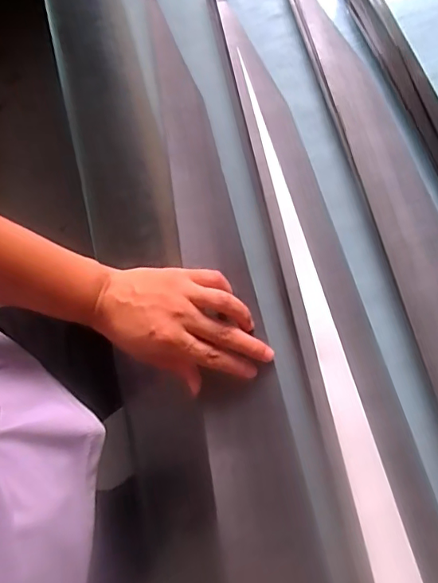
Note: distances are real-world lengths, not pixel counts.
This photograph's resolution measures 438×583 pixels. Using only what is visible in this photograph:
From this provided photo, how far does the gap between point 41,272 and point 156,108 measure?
224 millimetres

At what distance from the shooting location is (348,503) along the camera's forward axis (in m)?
0.430

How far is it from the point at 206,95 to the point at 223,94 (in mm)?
23

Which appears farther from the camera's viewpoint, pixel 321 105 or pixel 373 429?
pixel 321 105

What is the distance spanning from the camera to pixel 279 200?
0.489m

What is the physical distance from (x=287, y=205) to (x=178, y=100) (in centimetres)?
16.8

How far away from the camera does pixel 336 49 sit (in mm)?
495

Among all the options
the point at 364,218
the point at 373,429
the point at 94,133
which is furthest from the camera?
the point at 94,133

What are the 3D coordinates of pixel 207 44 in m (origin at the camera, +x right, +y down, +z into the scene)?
(-0.014, -0.291, 0.550)

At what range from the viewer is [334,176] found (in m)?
0.487

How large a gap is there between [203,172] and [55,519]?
1.039 feet

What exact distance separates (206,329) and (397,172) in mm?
241

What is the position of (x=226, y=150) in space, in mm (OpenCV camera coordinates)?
(9, -161, 541)

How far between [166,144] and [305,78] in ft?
0.563

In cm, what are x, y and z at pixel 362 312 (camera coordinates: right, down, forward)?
(13.6, 2.0, 45.4)

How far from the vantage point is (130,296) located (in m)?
0.447

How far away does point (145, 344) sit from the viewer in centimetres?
43.7

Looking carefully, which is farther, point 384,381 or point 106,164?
point 106,164

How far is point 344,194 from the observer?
482mm

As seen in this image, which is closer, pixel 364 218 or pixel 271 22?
pixel 364 218

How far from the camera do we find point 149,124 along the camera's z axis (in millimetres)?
524

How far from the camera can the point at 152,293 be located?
0.442 m

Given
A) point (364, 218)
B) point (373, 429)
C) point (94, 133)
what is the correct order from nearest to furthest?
point (373, 429) → point (364, 218) → point (94, 133)
